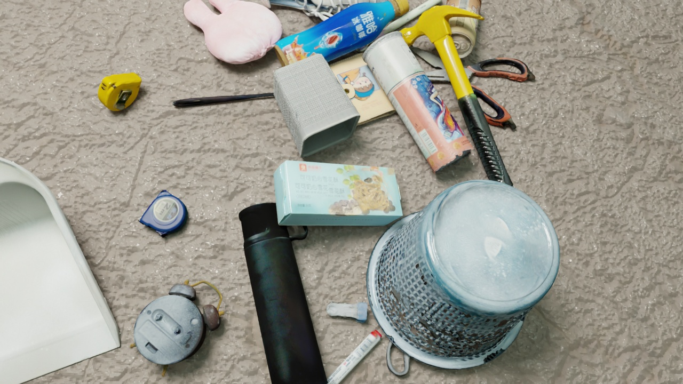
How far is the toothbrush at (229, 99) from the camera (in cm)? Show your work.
Edge pixels: (172, 103), (274, 95)
Actual size across the line of sight ≈ 15.7 cm
Size in the image = √((274 - 172)² + (103 - 95)²) = 102 px
Focal length ≈ 490 px
Depth = focal length × actual size / size in the image = 490 × 15.7 / 102 = 75.4 cm
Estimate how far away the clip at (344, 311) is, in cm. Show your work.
Edge pixels: (326, 311), (367, 311)
Actual size across the line of sight ≈ 5.6 cm
Size in the image = 367 - 326 = 41 px
Depth = focal length × actual size / size in the image = 490 × 5.6 / 41 = 66.9 cm
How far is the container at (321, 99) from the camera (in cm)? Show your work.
Edge pixels: (296, 62), (334, 144)
Actual size across the line of sight ≈ 13.3 cm
Size in the image = √((334 - 296)² + (144 - 62)²) = 90 px
Depth = focal length × actual size / size in the image = 490 × 13.3 / 90 = 72.4 cm
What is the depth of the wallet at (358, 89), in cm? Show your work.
Edge pixels: (347, 57), (377, 119)
Actual size across the line of sight ≈ 10.9 cm
Size in the image = √((377 - 347)² + (119 - 57)²) = 69 px
Depth = focal length × actual size / size in the image = 490 × 10.9 / 69 = 77.4 cm
